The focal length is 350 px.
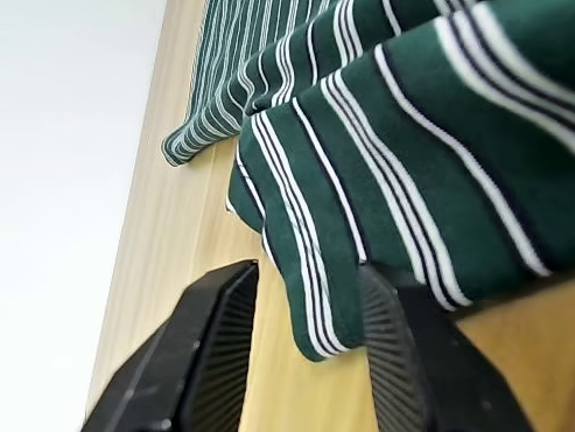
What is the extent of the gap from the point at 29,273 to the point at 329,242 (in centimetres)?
62.6

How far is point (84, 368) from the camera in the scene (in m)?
0.624

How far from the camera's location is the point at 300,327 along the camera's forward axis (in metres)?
0.140

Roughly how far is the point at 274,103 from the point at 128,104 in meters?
0.542

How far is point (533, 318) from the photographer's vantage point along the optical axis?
0.087 m

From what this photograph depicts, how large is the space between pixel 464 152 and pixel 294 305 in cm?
8.6

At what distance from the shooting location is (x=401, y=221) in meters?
0.106

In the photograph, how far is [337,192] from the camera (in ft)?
0.425

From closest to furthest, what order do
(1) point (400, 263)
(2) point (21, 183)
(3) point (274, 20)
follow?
(1) point (400, 263) → (3) point (274, 20) → (2) point (21, 183)

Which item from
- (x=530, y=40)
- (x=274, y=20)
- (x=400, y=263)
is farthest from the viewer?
(x=274, y=20)

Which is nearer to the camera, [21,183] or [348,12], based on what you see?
[348,12]

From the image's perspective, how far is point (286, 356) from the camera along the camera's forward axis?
167 millimetres

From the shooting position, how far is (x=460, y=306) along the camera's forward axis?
0.096 meters

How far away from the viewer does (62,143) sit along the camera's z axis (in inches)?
23.34

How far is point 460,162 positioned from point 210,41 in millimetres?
324

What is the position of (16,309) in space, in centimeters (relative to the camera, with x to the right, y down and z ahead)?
(-43.0, 15.0, 57.4)

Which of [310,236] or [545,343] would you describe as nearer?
[545,343]

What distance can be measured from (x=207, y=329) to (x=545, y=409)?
85 millimetres

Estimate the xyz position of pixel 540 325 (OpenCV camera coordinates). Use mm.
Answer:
(64, 28, 86)

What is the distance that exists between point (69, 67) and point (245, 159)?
57.1 cm

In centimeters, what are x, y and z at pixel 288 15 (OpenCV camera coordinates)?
(0.1, -11.8, 21.3)

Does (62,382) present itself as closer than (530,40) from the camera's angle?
No

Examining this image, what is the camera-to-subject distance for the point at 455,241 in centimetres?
9.4
